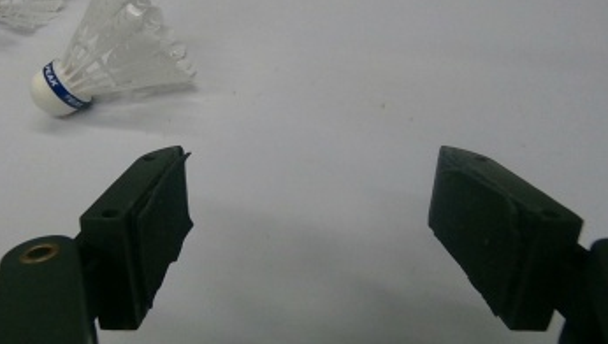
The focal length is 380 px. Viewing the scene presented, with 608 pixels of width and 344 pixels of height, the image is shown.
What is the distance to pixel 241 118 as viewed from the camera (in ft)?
0.59

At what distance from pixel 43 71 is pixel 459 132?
19.7 cm

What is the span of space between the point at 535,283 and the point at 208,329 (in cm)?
9.1

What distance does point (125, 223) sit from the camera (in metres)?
0.07

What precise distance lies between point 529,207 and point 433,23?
0.550ft

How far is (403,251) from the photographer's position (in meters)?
0.13

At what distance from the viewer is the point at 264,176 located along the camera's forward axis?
0.16m

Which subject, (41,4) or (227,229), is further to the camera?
(41,4)

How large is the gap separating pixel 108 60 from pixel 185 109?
0.04 metres

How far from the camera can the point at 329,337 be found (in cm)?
11.5

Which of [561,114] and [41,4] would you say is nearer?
[561,114]

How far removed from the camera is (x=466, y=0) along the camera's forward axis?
0.720 feet

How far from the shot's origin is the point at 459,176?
8.6 cm

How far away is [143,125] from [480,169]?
156 mm

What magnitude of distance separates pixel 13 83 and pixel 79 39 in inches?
3.58

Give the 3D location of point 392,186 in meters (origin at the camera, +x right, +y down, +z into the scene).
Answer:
(0.033, 0.006, 0.146)

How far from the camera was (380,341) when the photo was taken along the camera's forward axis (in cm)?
11.3

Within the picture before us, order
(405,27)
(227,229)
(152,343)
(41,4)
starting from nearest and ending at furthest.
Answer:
(152,343), (227,229), (405,27), (41,4)

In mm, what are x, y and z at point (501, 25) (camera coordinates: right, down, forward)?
(102, -76, 202)

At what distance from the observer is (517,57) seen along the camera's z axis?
0.18 m

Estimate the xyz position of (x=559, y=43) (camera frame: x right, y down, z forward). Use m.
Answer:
(0.122, -0.062, 0.188)

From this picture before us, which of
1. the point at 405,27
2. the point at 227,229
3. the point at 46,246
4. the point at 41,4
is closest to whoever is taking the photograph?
the point at 46,246

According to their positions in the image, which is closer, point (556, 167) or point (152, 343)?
point (152, 343)
